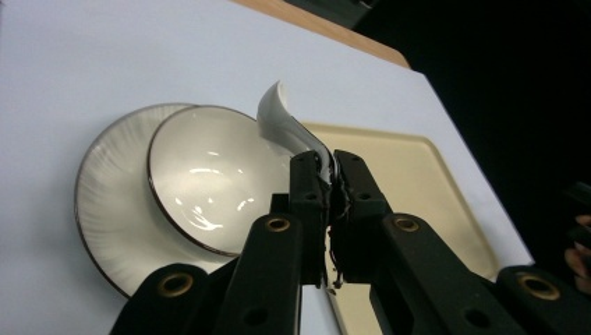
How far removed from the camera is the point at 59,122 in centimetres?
22.8

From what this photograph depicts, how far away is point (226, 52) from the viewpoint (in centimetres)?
38.1

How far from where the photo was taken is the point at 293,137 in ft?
0.467

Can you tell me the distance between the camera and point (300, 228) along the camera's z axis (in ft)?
0.232

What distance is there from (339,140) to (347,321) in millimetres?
232

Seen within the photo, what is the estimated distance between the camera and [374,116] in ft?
1.732

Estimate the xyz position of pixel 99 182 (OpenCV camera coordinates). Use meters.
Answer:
(-0.135, 0.010, 0.207)

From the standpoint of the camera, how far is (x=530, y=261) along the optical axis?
0.616 m

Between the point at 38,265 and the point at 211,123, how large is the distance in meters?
0.139

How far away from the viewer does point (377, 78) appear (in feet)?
2.002

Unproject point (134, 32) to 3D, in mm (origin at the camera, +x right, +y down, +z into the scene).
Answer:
(-167, -139, 310)

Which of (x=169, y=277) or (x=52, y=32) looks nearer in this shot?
(x=169, y=277)

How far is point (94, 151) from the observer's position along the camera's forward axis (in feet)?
0.666

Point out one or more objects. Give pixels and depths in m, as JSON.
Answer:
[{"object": "spoon", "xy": [285, 126], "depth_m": 0.145}, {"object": "tray", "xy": [411, 189], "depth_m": 0.477}, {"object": "bowl", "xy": [209, 173], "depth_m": 0.233}]

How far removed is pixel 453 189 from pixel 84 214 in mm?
563

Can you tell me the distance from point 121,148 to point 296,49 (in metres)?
0.337

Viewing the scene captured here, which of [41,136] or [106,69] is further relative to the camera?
[106,69]

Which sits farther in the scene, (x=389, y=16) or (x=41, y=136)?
(x=389, y=16)
